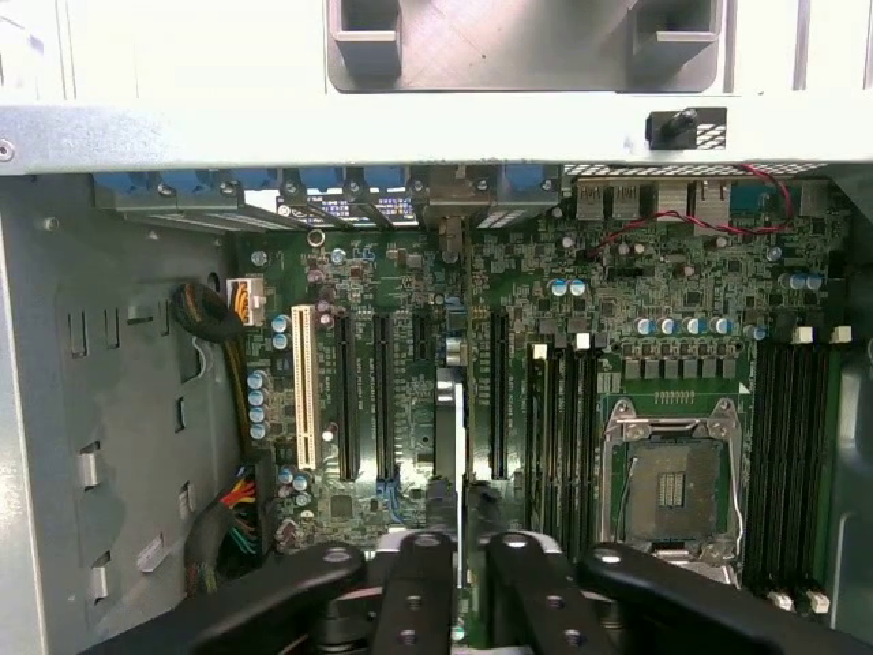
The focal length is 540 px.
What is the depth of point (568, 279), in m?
0.283
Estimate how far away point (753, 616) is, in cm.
8.1
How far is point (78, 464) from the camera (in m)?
0.166
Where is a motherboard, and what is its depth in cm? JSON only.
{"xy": [634, 367], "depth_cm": 28.3}
